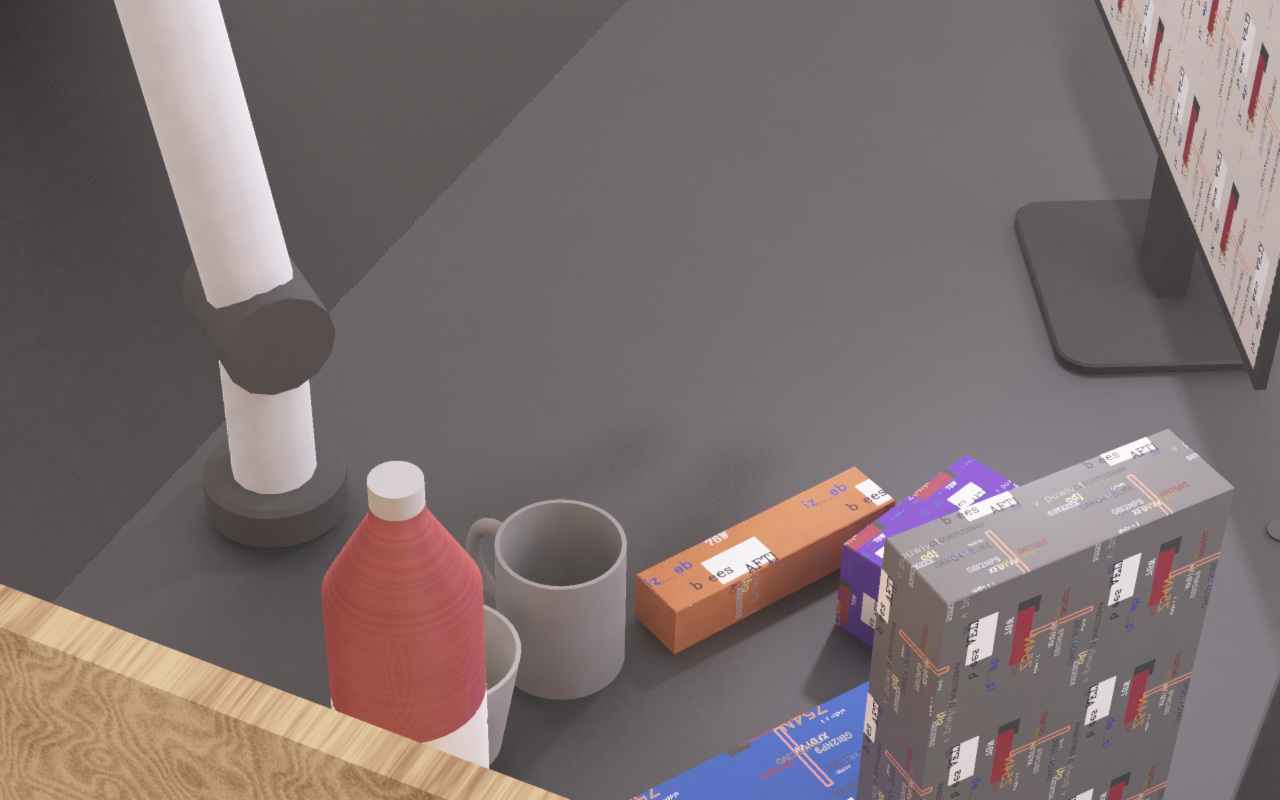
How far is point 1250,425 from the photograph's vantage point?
1802 millimetres

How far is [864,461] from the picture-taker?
69.41 inches

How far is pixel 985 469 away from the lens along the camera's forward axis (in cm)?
164.6

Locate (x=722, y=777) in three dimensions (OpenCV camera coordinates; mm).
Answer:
(51, 232, 1484)

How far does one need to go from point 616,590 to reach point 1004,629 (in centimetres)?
33.6

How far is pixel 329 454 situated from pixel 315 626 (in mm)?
141

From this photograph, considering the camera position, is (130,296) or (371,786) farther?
(130,296)

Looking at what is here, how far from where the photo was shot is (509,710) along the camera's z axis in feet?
5.14

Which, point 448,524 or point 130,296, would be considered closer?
point 448,524

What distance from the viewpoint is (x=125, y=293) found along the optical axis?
3.17 meters

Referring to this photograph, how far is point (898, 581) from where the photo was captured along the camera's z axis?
1274 millimetres

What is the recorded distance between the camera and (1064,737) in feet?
4.50

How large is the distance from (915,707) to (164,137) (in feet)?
1.89

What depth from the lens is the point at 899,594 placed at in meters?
1.28

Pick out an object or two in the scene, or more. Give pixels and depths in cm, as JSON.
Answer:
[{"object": "mug", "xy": [559, 618], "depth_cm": 152.8}, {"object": "monitor", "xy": [1207, 183], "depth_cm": 172.6}]

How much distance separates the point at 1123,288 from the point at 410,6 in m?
2.04

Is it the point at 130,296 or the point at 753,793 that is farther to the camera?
the point at 130,296

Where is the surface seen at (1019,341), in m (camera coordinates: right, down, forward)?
(0.294, -0.045, 1.876)
